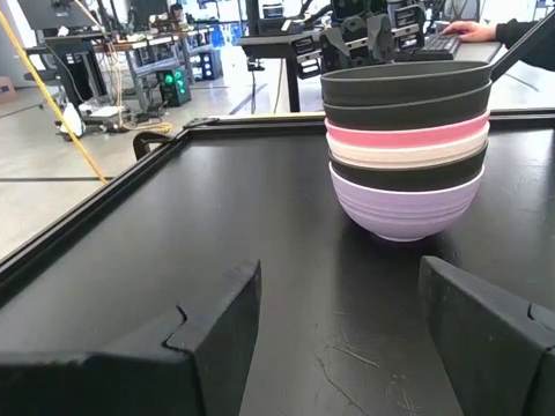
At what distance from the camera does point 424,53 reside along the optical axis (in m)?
1.007

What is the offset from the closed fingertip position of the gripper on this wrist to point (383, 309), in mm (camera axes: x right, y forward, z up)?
(69, 195, -64)

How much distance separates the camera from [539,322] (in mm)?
62

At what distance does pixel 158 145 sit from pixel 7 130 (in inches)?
205.79

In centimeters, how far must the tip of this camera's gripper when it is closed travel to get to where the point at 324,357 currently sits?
18.3

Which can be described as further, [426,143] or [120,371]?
[426,143]

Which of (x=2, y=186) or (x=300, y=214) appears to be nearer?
(x=300, y=214)

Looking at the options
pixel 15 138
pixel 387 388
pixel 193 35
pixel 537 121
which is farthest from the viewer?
pixel 193 35

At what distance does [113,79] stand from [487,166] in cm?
499.9

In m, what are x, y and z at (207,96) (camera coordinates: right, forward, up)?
(-0.961, 5.314, 1.555)

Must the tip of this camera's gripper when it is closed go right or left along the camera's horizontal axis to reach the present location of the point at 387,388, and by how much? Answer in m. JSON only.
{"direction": "right", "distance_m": 0.054}

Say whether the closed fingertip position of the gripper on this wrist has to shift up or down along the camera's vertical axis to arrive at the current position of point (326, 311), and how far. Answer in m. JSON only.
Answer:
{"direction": "down", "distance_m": 0.066}

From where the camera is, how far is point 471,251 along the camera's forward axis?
35.4cm

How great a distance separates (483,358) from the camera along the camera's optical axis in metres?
0.071

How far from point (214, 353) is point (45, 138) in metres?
5.086

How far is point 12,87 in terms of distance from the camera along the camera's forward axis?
19.247 feet

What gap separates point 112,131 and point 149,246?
4.323 metres

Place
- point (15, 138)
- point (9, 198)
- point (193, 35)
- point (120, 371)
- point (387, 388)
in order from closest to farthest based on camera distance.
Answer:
point (120, 371), point (387, 388), point (9, 198), point (15, 138), point (193, 35)

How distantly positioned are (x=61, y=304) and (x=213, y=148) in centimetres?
42.3

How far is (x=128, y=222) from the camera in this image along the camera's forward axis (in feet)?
1.620

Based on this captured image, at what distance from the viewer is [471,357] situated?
2.97 inches

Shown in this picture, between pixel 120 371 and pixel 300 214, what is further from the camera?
pixel 300 214

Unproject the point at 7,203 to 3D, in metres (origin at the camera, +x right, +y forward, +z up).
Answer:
(-1.945, 2.851, 0.029)

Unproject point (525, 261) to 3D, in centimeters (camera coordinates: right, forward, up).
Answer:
(23.2, 32.9, -5.0)

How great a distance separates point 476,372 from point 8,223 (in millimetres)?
3076

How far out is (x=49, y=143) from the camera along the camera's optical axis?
4179 millimetres

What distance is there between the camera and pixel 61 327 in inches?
13.16
